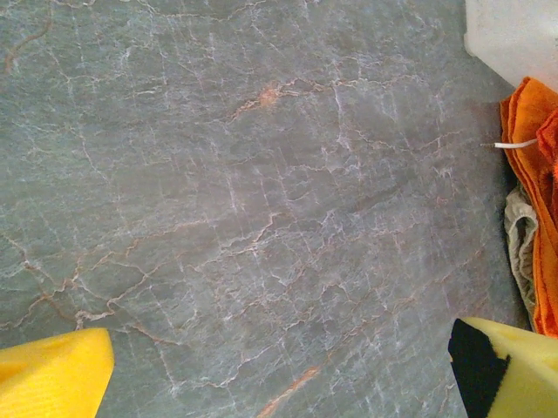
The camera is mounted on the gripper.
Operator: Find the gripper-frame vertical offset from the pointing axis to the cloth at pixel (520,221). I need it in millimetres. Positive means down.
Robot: 103
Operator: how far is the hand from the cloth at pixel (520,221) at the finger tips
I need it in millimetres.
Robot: 390
